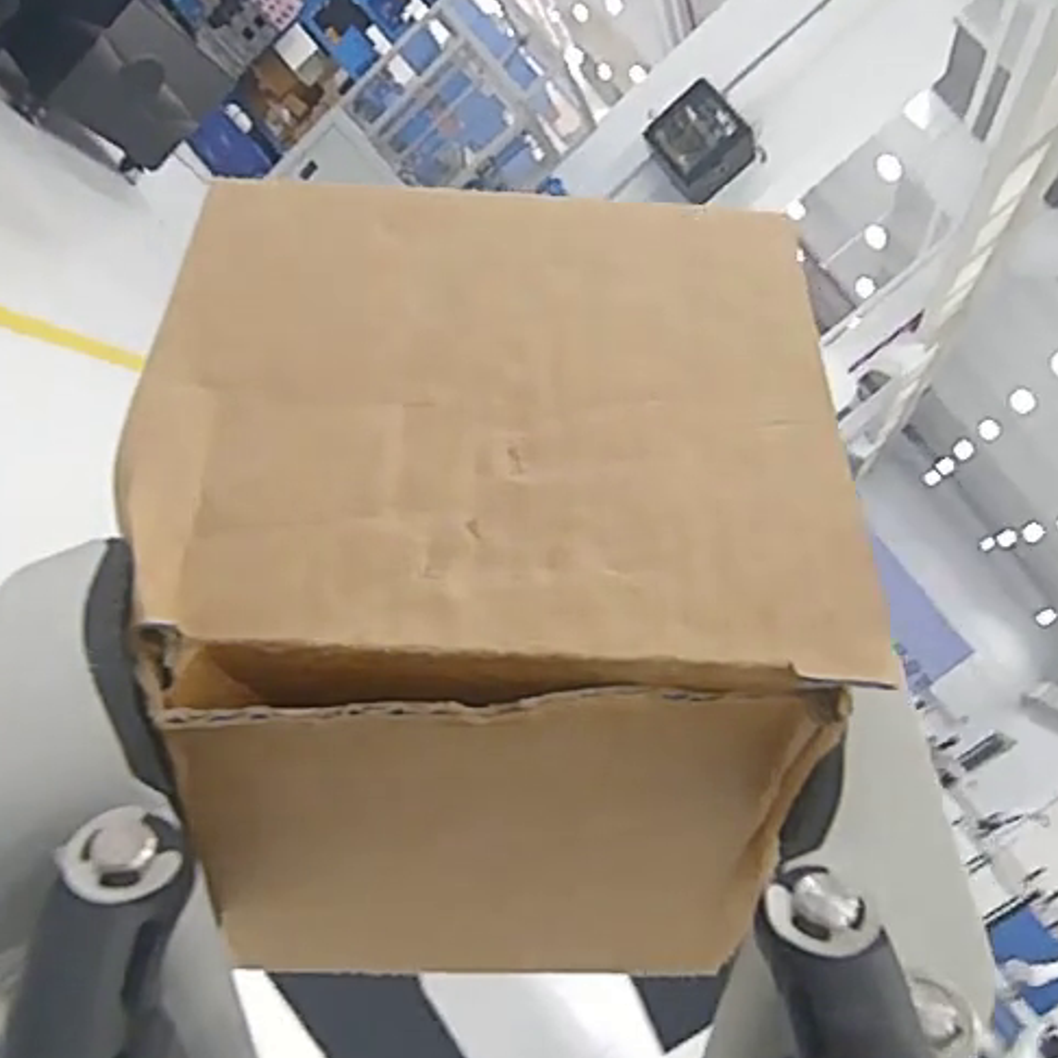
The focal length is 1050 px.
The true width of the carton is 0.074 meters.
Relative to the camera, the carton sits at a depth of 0.112 meters.
